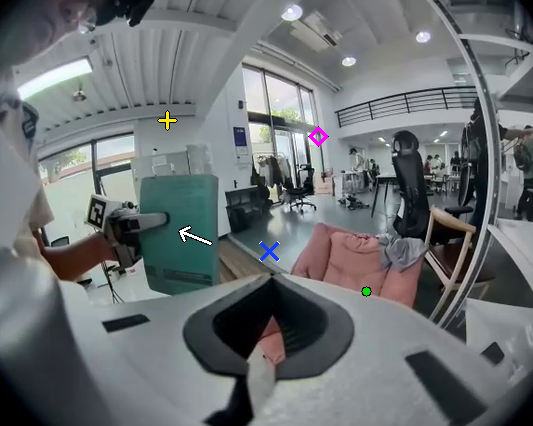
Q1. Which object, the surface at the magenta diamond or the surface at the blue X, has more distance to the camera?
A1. From the camera's viewpoint, the farther of the surface at the magenta diamond and the surface at the blue X is the surface at the magenta diamond.

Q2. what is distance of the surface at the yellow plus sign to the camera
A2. The image puts the surface at the yellow plus sign at a depth of 2.11 m.

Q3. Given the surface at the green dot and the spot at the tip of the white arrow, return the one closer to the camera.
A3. Looking at the surface at the green dot and the spot at the tip of the white arrow, the camera sits closer to the spot at the tip of the white arrow.

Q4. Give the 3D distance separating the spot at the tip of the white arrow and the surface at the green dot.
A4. In the real scene, the spot at the tip of the white arrow and the surface at the green dot are separated by 0.89 m, point to point.

